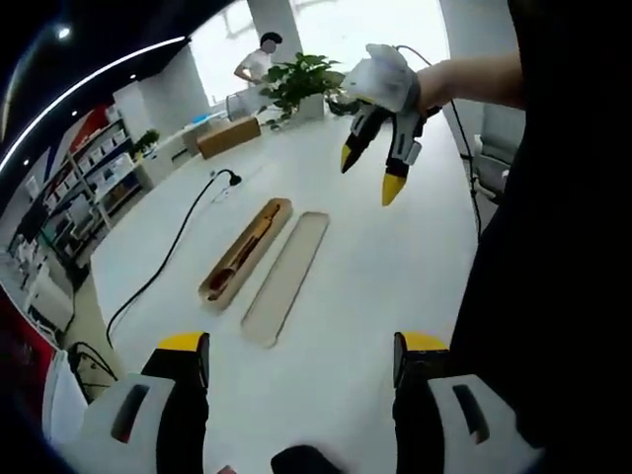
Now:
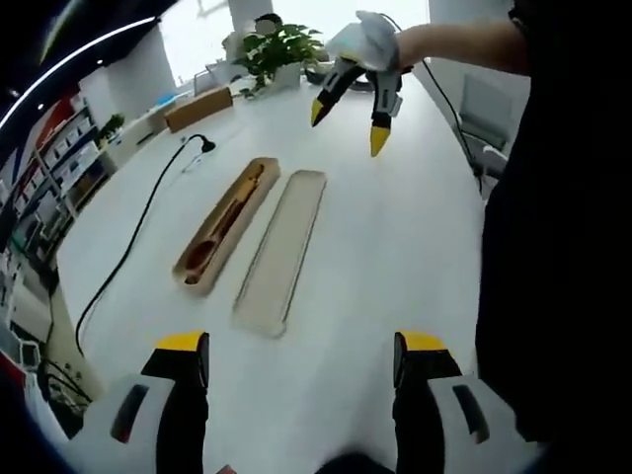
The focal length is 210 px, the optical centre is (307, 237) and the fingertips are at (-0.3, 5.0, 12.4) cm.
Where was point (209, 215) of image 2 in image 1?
[231, 247]
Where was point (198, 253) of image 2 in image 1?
[220, 277]
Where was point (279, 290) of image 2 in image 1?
[278, 310]
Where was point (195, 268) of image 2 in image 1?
[216, 288]
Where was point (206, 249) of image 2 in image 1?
[226, 275]
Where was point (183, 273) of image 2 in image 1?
[207, 291]
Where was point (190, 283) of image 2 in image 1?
[211, 300]
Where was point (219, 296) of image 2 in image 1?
[232, 312]
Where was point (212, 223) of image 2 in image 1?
[232, 255]
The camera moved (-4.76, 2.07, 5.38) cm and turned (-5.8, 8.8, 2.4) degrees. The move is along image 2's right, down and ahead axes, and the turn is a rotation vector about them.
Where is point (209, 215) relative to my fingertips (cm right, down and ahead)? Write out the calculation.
In image 1: (231, 247)
Lens distortion: too large to triangulate
Depth by eye ≈ 26.3 cm
Right of the camera ≈ -13.3 cm
Down from the camera ≈ -3.0 cm
From the fingertips = (right, down, depth) − fingertips = (-13.3, -3.0, 26.3) − (-0.3, 5.0, 12.4) = (-13.0, -8.0, 13.9) cm
Between the fingers? no
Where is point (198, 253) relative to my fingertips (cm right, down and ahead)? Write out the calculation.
In image 1: (220, 277)
Lens distortion: small
Corrected for the turn = (220, 277) rotated by (5.8, -8.8, -2.4) degrees = (183, 262)
Disparity in x = 183 − 198 = -15 px
Pixels from centre = 183 − 307 = -124 px
Depth = (focal length × move right − pixels from centre × move ahead) / disparity = (210 × (-4.76) − (-124) × 5.38) / (-15) = (-999.6 − (-667.12)) / (-15) = -332.48 / (-15) = 22.2 cm
Right of the camera ≈ -12.7 cm
Down from the camera ≈ 1.8 cm
From the fingertips = (right, down, depth) − fingertips = (-12.7, 1.8, 22.2) − (-0.3, 5.0, 12.4) = (-12.4, -3.2, 9.8) cm
Between the fingers? no
